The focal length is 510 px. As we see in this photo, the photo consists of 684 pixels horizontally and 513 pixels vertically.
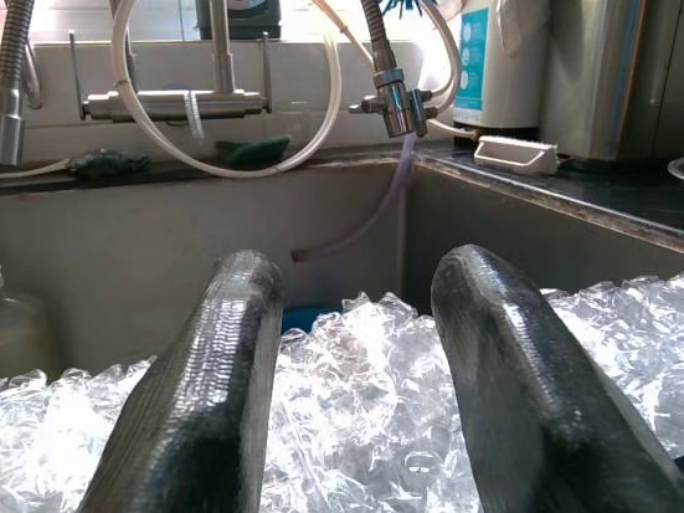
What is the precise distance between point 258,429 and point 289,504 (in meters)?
0.023

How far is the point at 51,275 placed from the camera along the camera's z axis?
0.482 meters

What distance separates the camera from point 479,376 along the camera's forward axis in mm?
82

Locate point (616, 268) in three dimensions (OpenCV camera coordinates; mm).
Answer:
(173, 8, 320)

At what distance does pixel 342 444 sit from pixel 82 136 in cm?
49.7

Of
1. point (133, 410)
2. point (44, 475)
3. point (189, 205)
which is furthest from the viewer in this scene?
point (189, 205)

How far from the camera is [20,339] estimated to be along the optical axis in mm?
437

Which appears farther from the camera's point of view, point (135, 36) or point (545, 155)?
point (135, 36)

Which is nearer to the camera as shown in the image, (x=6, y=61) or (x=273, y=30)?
(x=6, y=61)

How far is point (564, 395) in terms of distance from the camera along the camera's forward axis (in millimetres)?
60

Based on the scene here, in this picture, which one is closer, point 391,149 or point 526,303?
point 526,303

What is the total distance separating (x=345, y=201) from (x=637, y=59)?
0.299m

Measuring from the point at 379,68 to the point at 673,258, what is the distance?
0.797ft

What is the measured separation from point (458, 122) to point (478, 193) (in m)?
0.165

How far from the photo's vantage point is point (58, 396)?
0.121 meters

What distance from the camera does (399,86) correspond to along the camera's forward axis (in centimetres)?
39.4

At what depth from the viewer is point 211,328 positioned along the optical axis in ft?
0.226

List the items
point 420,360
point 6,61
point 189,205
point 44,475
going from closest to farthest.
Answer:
point 44,475 → point 420,360 → point 6,61 → point 189,205

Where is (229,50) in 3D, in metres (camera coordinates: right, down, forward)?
(-0.113, -0.207, 0.493)

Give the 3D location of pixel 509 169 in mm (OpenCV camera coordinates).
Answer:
(148, -77, 445)

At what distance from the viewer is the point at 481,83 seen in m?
0.523

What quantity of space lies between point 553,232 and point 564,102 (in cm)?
15.9

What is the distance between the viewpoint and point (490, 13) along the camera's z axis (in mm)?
491
